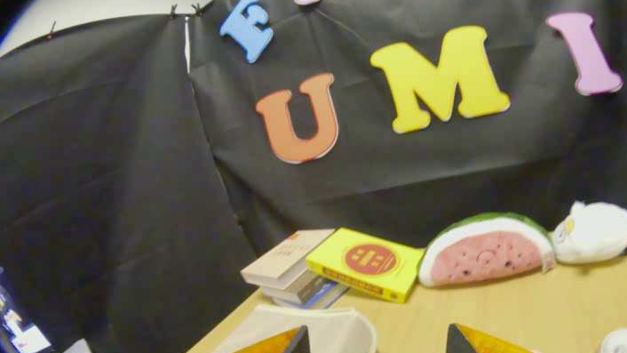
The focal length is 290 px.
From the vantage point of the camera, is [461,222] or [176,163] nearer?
[461,222]

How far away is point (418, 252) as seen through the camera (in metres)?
0.651

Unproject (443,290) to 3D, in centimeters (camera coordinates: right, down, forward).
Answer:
(27.7, 28.9, 53.7)

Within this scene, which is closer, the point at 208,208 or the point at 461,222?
the point at 461,222

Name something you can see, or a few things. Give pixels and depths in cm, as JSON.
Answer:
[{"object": "watermelon-slice plush", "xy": [488, 249], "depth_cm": 47.7}, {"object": "yellow box", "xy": [368, 262], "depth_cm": 63.7}, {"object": "wooden table", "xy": [590, 302], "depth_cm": 27.2}, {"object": "white plush toy", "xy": [595, 231], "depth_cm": 34.6}]

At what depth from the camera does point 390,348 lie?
411mm

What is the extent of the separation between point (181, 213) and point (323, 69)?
81.3 centimetres

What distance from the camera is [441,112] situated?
0.749m

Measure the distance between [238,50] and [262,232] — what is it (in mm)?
896

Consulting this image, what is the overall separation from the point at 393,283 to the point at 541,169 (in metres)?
0.564

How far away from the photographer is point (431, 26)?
0.699 m

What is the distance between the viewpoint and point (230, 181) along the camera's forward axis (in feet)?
3.981

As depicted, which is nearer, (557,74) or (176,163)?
(557,74)

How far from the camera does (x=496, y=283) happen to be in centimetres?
47.9

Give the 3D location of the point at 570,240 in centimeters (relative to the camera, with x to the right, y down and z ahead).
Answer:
(51.6, 14.3, 39.4)

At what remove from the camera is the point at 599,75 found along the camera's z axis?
1.478 feet

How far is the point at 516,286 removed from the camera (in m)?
0.436

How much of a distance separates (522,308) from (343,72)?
2.934ft
